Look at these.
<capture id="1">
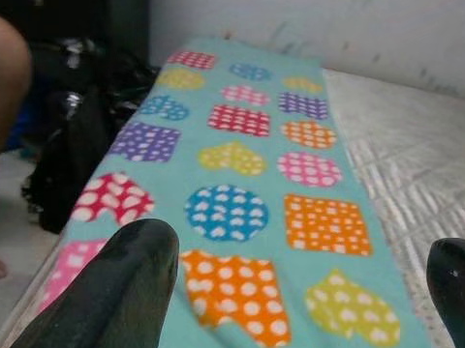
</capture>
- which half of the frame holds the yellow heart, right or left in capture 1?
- right
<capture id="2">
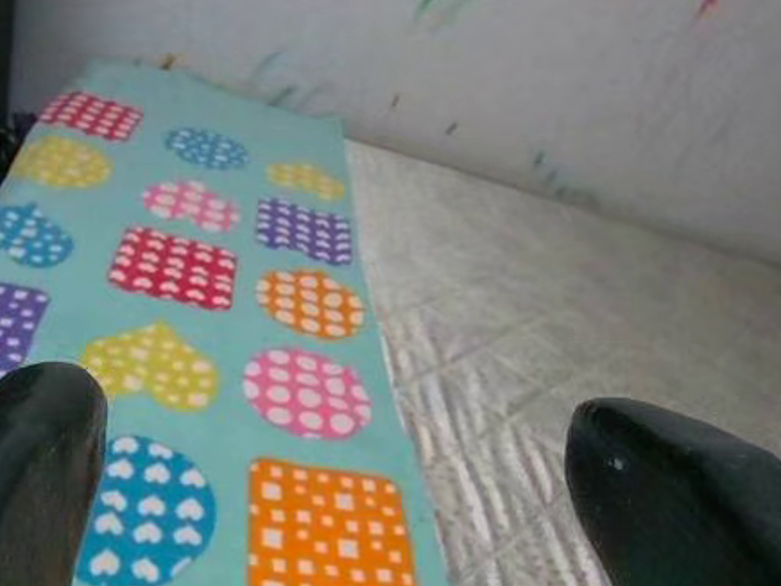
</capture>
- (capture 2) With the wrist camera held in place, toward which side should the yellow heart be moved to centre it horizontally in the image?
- right
